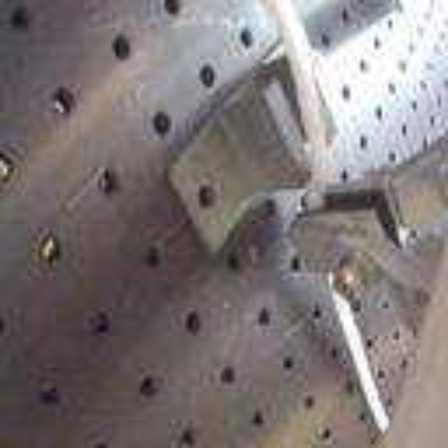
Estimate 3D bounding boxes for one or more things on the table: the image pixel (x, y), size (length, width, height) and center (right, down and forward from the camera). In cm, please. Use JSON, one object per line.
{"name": "metal bracket", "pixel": [253, 145], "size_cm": [5.3, 2.8, 3.0], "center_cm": [1.1, -1.9, 12.9]}

